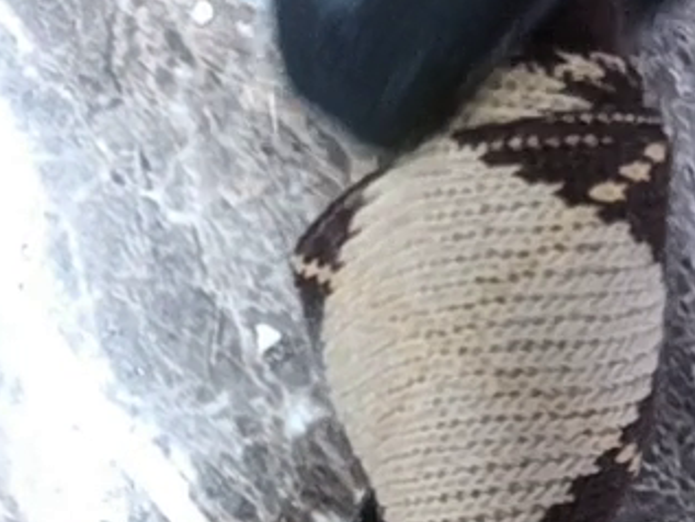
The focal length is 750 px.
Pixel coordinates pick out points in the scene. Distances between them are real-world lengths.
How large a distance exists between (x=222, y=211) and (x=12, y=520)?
5.5cm

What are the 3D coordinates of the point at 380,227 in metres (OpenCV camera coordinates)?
(0.003, -0.003, 0.067)

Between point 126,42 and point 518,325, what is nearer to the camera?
point 518,325

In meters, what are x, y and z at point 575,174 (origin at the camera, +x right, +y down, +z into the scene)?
(0.019, -0.007, 0.061)

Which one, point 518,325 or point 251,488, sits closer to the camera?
point 518,325

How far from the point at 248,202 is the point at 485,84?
0.048 meters

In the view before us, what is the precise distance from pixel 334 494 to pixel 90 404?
3.6 cm

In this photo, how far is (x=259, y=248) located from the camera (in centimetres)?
10.3

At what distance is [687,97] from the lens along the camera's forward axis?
0.109 m

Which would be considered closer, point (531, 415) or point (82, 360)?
point (531, 415)

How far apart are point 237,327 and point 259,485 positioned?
0.022m

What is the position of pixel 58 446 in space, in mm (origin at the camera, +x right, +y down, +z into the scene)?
(-41, 26, 99)

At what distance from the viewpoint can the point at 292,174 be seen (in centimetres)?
10.4

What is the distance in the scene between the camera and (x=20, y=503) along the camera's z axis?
98 mm

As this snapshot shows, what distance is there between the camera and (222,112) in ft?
0.341

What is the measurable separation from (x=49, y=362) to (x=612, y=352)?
76mm

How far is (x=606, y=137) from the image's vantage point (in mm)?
62

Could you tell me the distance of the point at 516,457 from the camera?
0.196 ft

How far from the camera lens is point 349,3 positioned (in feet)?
0.205

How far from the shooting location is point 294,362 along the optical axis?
10.3 cm

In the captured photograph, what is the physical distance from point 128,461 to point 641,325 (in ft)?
0.234
